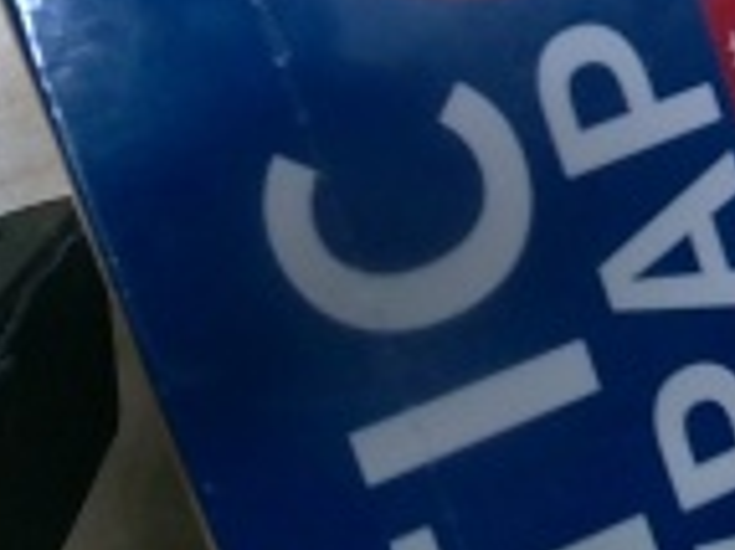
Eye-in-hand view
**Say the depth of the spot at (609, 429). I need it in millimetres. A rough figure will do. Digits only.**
61

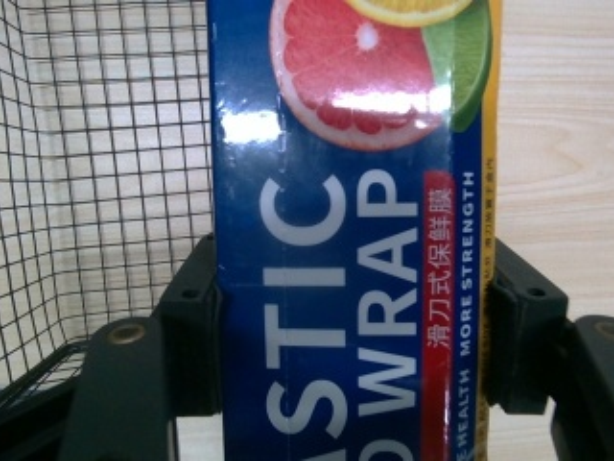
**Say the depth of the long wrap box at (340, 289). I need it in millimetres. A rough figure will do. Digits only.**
68

